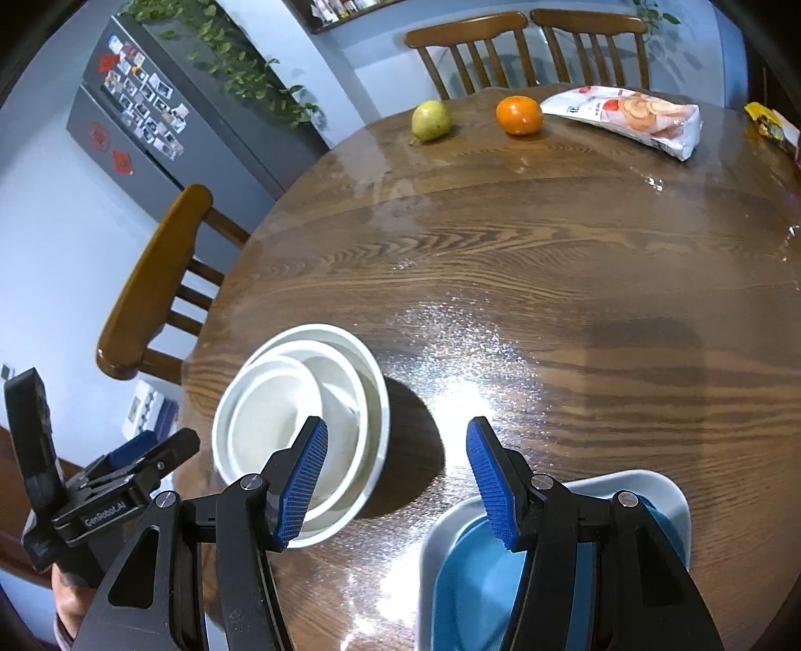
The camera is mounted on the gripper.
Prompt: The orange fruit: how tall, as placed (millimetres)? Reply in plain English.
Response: It's 49mm tall.

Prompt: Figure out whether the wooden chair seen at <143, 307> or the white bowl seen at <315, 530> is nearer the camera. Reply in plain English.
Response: It looks like the white bowl is nearer.

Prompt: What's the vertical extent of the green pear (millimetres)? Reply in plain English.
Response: It's 54mm tall.

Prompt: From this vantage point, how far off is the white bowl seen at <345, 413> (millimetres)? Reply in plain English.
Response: 159mm or so.

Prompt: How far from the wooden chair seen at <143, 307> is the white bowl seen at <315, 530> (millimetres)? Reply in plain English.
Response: approx 456mm

